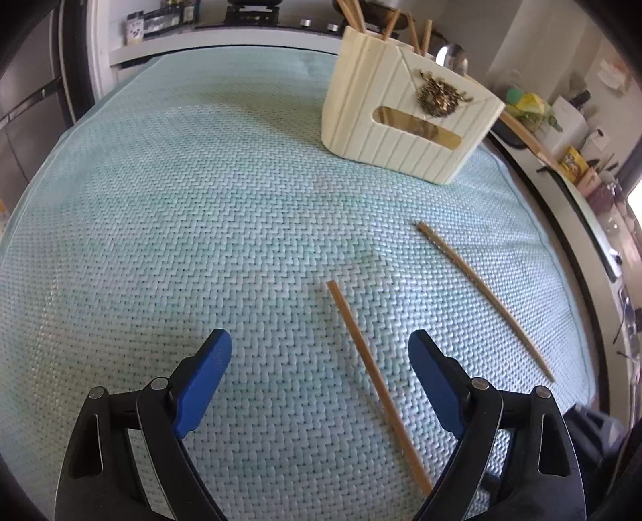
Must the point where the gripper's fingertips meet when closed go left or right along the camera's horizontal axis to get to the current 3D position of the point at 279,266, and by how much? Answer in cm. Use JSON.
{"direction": "left", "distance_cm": 2.4}

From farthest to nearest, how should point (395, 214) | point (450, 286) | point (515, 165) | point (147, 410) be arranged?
1. point (515, 165)
2. point (395, 214)
3. point (450, 286)
4. point (147, 410)

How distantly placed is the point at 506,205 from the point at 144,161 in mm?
455

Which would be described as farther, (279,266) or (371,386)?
(279,266)

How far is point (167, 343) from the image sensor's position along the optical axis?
0.114 m

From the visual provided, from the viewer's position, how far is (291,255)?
0.160 m

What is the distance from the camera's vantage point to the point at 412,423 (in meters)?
0.117

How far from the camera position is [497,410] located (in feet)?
0.170

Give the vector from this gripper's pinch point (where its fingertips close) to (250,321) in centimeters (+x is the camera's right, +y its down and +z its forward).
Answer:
(-3.8, -0.3, 0.2)

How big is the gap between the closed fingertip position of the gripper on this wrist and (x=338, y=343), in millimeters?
16

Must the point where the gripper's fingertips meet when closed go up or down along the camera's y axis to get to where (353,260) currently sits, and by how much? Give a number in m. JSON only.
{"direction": "up", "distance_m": 0.038}

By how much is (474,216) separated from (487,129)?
3.96 inches

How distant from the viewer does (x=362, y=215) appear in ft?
0.624

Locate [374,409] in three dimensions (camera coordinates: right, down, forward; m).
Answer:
(0.031, 0.081, 0.120)

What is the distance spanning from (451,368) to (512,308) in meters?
0.176

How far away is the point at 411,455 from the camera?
105mm

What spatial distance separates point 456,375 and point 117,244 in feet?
0.687

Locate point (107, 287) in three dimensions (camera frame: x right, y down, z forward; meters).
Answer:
(-0.138, 0.014, 0.118)

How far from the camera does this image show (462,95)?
0.147m

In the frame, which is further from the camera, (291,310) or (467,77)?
(467,77)

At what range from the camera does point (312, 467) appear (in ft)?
0.317

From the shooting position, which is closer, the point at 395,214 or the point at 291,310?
the point at 291,310

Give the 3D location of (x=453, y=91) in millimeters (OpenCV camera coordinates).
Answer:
(111, -145, 145)

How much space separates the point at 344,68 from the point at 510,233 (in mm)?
274

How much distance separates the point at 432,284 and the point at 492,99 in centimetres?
17.9

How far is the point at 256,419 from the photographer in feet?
0.346

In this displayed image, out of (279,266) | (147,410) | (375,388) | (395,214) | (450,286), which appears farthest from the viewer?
(395,214)
